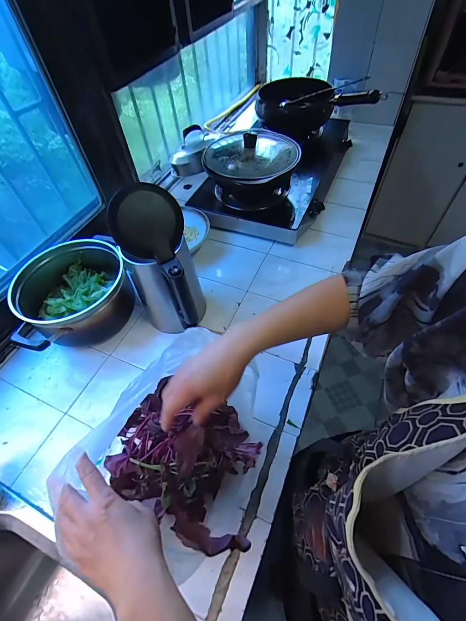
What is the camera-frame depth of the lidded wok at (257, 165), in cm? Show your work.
Edge pixels: (201, 157), (301, 157)
Physical size parallel to the image plane ≈ 30.5 cm
Apparent size = 301 - 201 = 100 px
Focal length ≈ 300 px
Depth = focal length · physical size / apparent size = 300 · 30.5 / 100 = 91.5 cm
